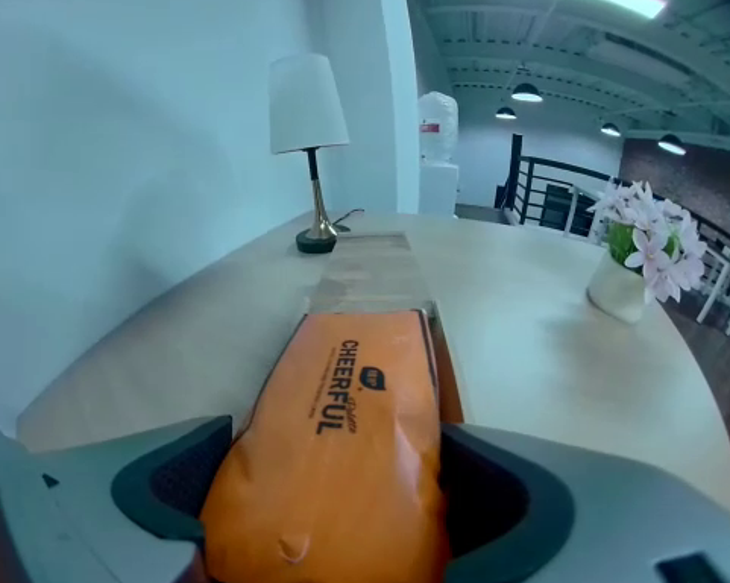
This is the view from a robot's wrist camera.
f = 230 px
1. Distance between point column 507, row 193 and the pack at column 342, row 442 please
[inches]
177.0 in
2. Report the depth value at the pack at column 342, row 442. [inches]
2.7 in
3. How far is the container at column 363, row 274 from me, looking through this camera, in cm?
24.4 cm
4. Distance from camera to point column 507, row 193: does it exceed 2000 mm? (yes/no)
yes
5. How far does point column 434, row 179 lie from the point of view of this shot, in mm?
1454 mm
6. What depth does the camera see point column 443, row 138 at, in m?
1.357 m
